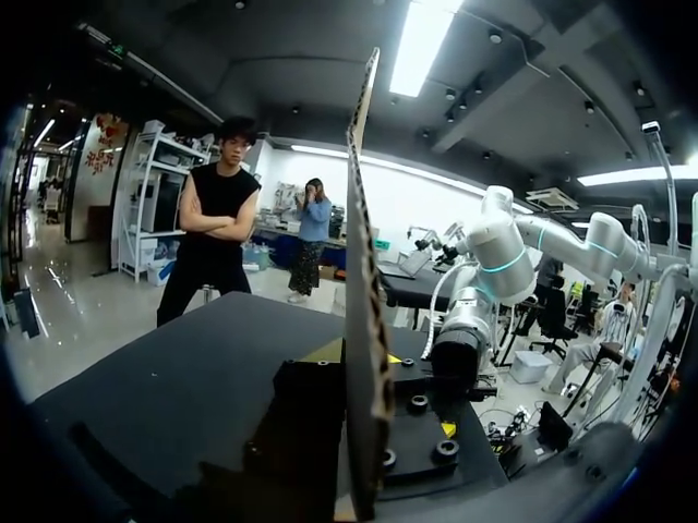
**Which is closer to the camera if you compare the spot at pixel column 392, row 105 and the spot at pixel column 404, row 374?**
The spot at pixel column 404, row 374

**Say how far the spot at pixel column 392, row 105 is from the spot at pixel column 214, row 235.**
3.66 m

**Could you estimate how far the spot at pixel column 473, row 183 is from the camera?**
4.40 m

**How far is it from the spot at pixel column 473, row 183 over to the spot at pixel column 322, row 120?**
3.55 m

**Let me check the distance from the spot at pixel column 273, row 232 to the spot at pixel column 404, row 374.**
4.64 m

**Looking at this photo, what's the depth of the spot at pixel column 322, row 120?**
4.25 m

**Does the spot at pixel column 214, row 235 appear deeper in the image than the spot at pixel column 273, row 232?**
No

